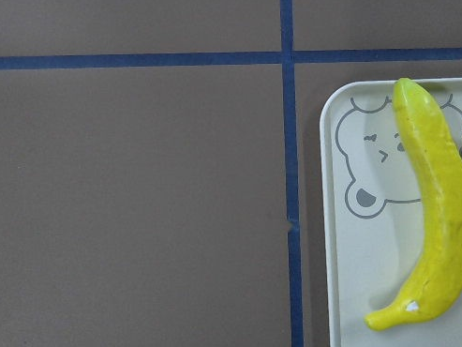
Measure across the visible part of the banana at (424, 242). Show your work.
Actual size ≈ 16.4 cm
Edge pixels: (415, 322), (441, 112)
Size in the image = √((441 - 415)² + (322 - 112)²) = 212 px
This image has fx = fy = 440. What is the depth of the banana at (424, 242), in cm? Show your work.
Distance = focal length × actual size / size in the image = 440 × 16.4 / 212 = 34.0 cm
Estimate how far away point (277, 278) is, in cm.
35.4
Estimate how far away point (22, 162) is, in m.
0.339
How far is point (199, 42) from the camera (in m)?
0.347
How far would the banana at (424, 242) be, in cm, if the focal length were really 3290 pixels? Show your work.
Distance = focal length × actual size / size in the image = 3290 × 16.4 / 212 = 254.5 cm
